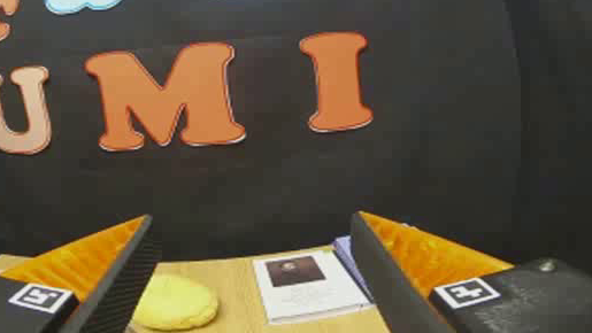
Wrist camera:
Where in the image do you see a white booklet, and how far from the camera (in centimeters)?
(x=306, y=285), 76.3 centimeters

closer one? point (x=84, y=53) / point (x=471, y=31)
Point (x=84, y=53).

